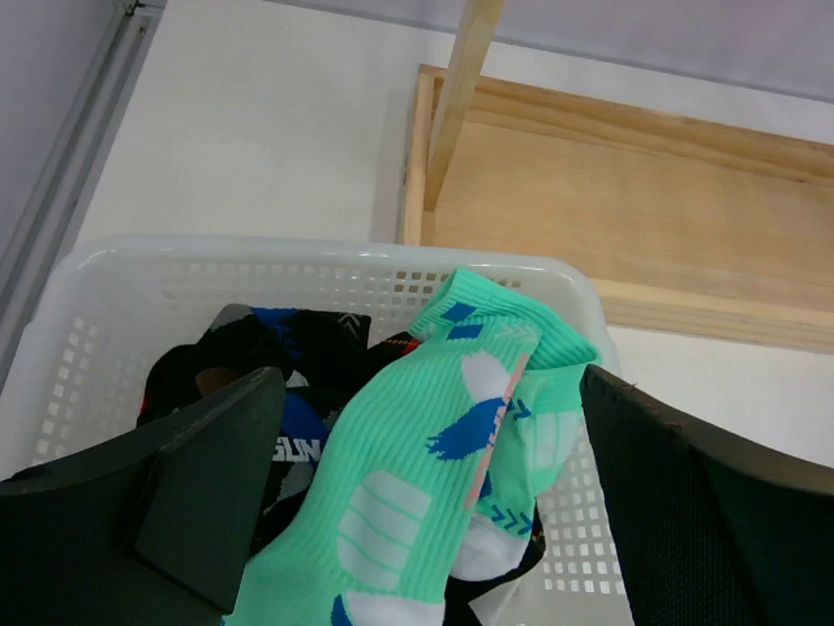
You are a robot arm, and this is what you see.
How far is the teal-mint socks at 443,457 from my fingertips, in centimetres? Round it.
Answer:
Approximately 13 centimeters.
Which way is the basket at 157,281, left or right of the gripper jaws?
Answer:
Going by the photo, left.
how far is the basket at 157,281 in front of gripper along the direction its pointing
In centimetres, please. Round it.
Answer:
14 centimeters along the approach axis.
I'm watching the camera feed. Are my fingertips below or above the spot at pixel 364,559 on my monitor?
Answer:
In the frame, the fingertips are above the spot at pixel 364,559.
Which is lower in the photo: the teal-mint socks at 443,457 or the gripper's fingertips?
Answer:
The teal-mint socks at 443,457 is lower in the photo.
